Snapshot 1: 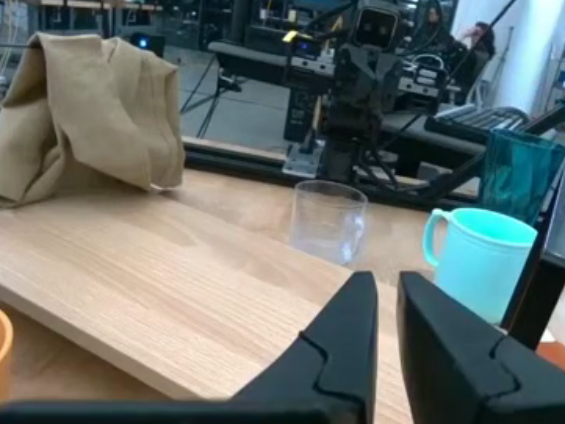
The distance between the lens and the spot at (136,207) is 49.1 centimeters.
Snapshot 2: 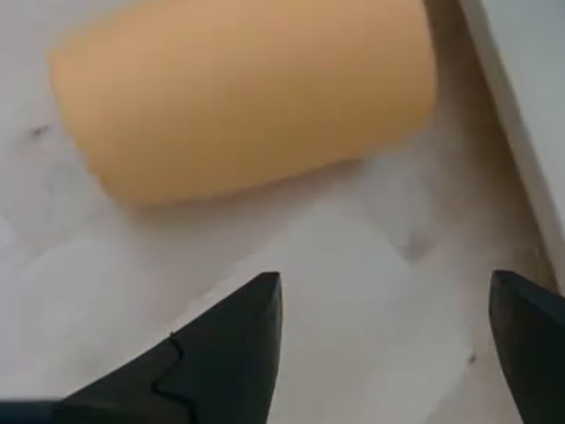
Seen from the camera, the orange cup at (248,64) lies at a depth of 14.0 centimeters.
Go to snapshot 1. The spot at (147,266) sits 38.8 centimeters from the camera.
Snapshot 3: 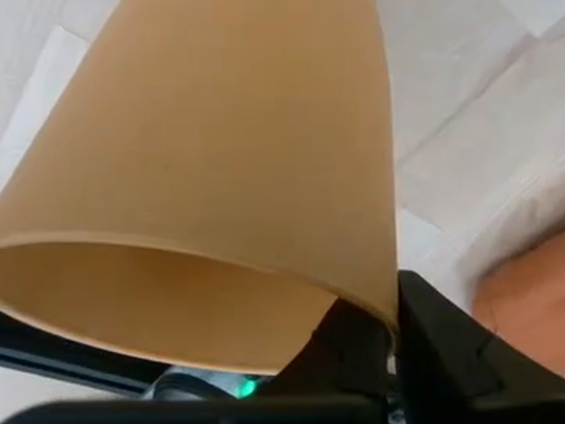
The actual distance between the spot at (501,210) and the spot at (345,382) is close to 21.1 centimeters.
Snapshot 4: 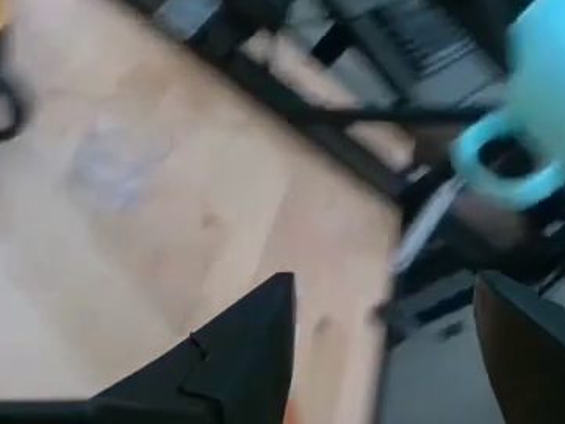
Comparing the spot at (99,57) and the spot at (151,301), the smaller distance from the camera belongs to the spot at (151,301).
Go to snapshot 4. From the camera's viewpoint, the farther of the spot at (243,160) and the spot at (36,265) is the spot at (243,160).
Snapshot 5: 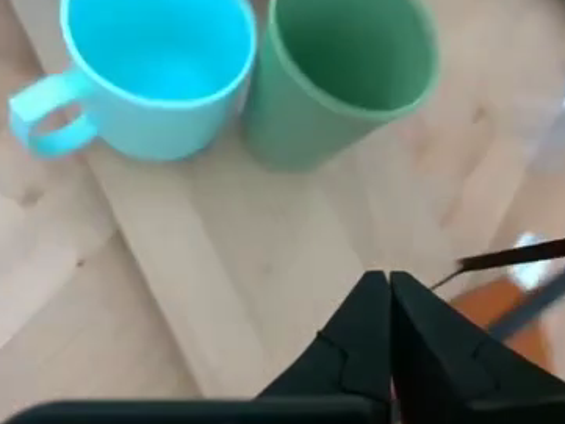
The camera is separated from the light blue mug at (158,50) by 31.6 centimeters.
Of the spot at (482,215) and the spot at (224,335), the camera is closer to the spot at (224,335).
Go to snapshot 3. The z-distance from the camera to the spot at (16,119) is 20.1 centimeters.
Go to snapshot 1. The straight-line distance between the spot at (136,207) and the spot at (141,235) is 6.4 centimeters.
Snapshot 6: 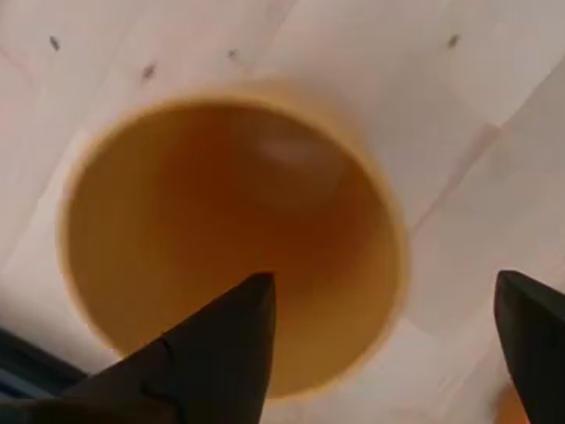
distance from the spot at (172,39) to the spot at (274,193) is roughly 7.1 centimeters
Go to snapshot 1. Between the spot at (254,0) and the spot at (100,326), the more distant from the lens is the spot at (254,0).
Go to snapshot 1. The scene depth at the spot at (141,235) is 43.5 centimeters.
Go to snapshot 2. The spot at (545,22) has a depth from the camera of 18.9 centimeters.
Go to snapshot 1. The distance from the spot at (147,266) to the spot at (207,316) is 7.5 centimeters.
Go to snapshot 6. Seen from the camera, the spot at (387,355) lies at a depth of 24.2 centimeters.
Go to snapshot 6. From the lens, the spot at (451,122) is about 19.6 centimeters away.
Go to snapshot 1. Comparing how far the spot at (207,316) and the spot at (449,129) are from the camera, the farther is the spot at (449,129).
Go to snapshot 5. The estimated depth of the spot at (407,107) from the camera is 22.8 centimeters.
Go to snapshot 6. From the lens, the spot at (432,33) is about 18.5 centimeters away.
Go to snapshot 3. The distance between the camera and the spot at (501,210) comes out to 24.4 centimeters.
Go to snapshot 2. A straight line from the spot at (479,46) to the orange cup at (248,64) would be 10.1 centimeters long.
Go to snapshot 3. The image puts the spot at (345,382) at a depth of 6.1 centimeters.
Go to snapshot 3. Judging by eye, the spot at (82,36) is 17.9 centimeters from the camera.
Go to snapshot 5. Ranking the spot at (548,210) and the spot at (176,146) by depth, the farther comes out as the spot at (548,210).
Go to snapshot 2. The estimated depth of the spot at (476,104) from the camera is 22.3 centimeters.
